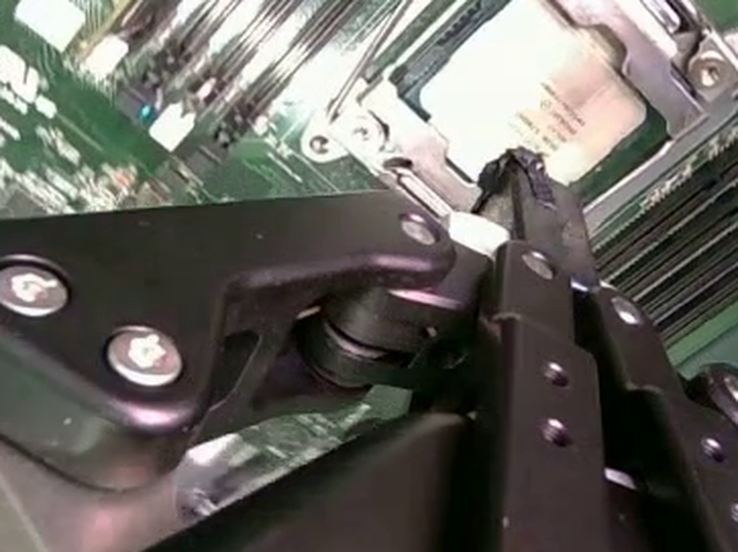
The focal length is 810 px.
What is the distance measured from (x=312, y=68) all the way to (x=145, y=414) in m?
0.141

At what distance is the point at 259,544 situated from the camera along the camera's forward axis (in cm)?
6.8

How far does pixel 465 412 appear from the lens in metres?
0.096

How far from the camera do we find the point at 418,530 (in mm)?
76

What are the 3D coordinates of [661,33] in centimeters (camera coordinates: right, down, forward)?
(6.5, -5.4, 17.1)

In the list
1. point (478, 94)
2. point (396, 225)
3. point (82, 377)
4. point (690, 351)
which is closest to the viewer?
point (82, 377)

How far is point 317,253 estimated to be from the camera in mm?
101

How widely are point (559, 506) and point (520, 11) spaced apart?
0.436ft

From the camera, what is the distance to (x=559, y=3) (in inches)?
6.92

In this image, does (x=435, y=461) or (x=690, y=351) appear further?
(x=690, y=351)

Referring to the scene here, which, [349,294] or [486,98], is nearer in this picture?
[349,294]

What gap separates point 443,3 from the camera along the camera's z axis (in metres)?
0.184

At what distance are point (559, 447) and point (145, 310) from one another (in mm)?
43

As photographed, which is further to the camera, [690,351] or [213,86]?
[690,351]

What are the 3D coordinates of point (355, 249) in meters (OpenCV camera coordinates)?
(-0.001, -0.003, 0.106)

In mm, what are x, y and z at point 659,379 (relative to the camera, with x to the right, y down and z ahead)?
(40, 14, 109)

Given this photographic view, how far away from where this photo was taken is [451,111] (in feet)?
0.632

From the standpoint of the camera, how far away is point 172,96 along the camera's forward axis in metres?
0.196

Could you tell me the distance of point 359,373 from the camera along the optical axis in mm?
114

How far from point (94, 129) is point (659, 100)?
142 mm

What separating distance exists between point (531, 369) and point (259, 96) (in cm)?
13.1

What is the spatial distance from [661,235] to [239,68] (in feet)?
0.380

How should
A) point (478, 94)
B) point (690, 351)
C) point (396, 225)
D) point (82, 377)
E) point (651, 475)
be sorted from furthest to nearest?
1. point (690, 351)
2. point (478, 94)
3. point (396, 225)
4. point (651, 475)
5. point (82, 377)
